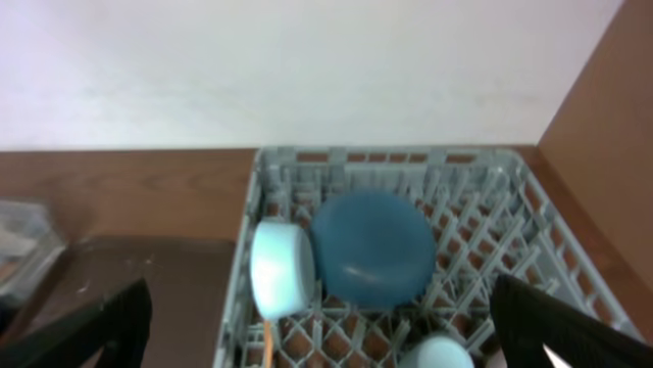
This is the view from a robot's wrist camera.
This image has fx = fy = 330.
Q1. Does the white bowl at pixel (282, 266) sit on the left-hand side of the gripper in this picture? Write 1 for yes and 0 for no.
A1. 1

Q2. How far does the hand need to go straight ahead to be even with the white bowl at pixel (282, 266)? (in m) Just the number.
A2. 0.210

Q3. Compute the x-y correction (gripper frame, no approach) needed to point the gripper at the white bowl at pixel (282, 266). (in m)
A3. left by 0.045, then down by 0.155

